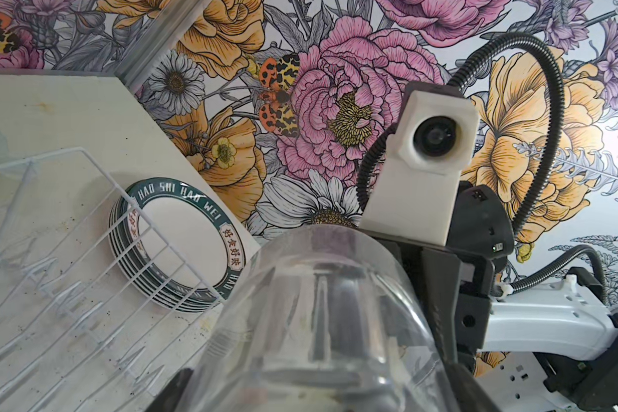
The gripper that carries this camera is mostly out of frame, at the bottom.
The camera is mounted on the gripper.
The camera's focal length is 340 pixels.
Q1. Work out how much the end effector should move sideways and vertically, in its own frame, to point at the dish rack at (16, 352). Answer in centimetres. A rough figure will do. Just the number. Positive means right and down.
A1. (-27, 16)

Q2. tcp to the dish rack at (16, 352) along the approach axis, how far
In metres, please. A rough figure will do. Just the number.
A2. 0.15

